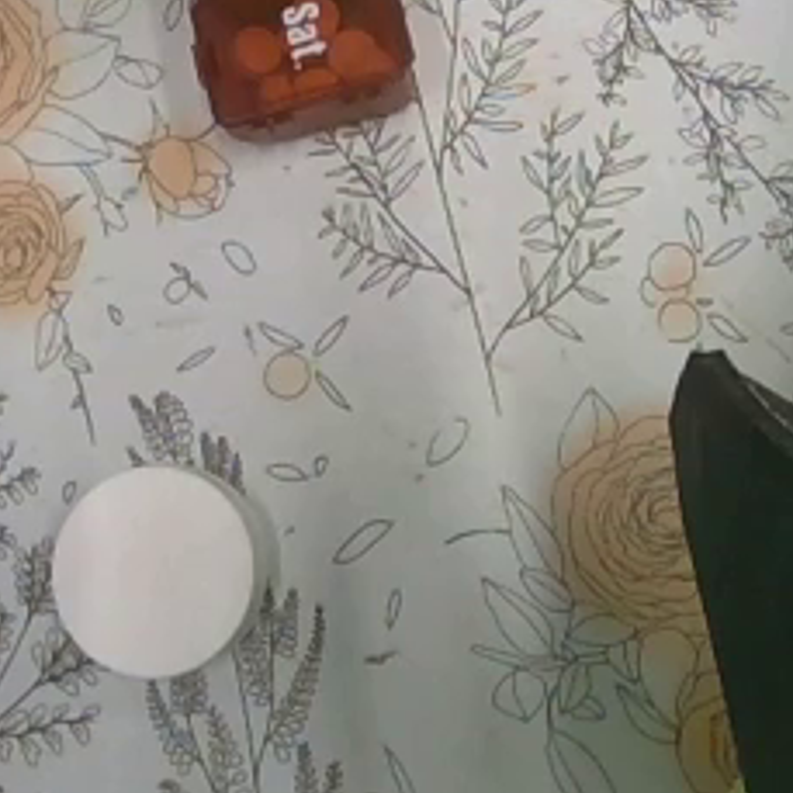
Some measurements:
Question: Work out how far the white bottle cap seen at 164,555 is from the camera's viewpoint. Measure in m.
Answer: The depth is 0.251 meters.

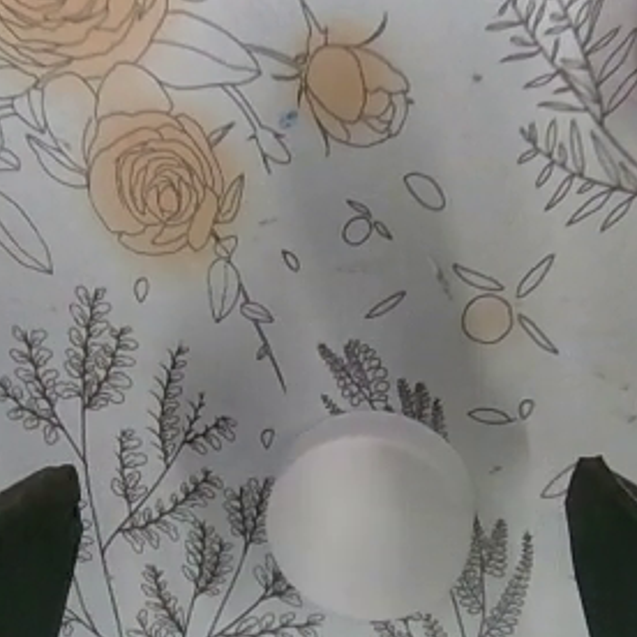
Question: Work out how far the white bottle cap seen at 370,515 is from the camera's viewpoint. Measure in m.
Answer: The depth is 0.167 meters.

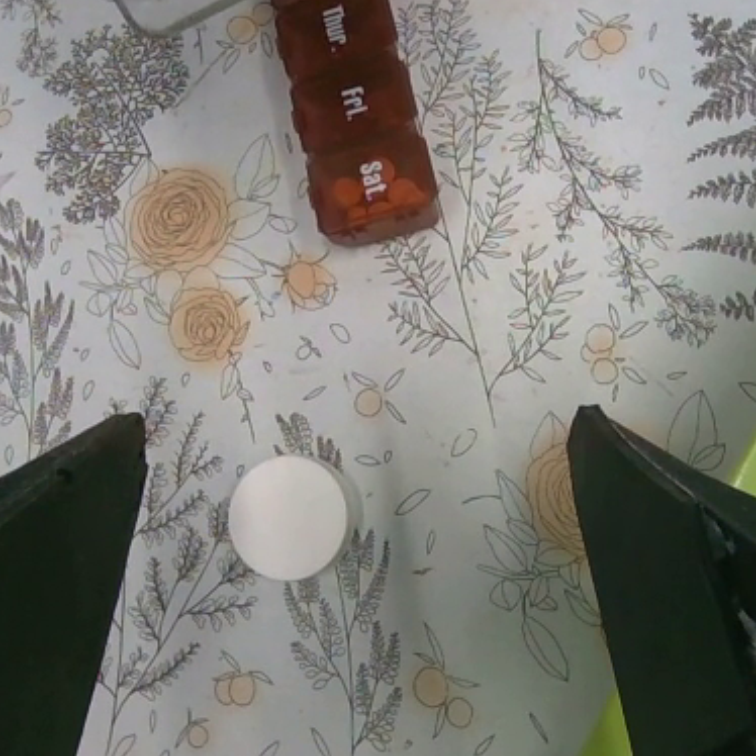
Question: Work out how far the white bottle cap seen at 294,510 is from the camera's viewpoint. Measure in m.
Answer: The depth is 0.247 meters.

